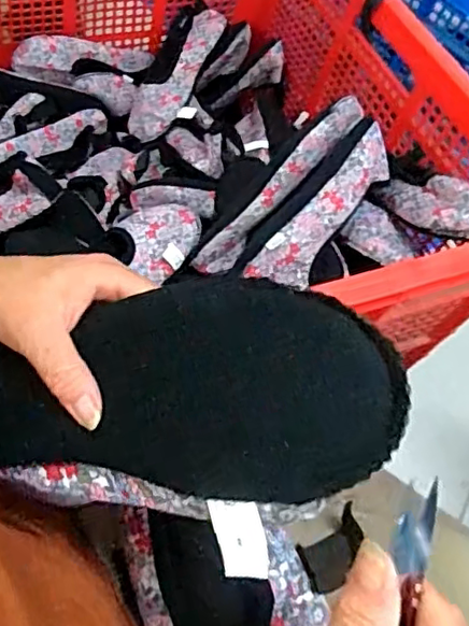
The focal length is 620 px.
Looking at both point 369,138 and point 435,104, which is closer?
point 369,138

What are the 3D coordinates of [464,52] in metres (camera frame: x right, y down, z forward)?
(0.337, -0.387, 0.913)

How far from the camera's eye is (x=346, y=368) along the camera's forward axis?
0.920 feet

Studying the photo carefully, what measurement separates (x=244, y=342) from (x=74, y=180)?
654 mm

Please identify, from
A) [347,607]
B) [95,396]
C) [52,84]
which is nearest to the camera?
[347,607]

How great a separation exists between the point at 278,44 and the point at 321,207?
1.506 ft

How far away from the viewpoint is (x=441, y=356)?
118.5 centimetres

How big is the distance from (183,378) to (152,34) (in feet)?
2.809

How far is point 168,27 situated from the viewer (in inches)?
38.75

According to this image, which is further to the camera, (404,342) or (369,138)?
(404,342)

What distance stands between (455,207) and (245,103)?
0.506m

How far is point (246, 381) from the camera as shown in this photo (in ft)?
0.967

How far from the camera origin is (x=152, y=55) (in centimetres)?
100.4

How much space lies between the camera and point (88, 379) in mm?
308

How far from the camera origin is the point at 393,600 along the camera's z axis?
0.874ft

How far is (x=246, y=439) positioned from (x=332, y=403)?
40 mm

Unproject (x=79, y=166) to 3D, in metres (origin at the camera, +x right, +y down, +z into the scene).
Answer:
(-0.232, -0.218, 0.879)

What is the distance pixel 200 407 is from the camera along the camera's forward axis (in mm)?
301

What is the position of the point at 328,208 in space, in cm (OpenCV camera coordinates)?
(9.6, -11.3, 66.0)

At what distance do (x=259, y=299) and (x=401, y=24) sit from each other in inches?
24.53

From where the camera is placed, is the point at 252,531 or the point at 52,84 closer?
the point at 252,531

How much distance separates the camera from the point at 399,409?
271 mm

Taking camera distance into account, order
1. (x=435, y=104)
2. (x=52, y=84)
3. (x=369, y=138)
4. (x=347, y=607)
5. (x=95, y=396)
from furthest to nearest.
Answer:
(x=52, y=84) → (x=435, y=104) → (x=369, y=138) → (x=95, y=396) → (x=347, y=607)
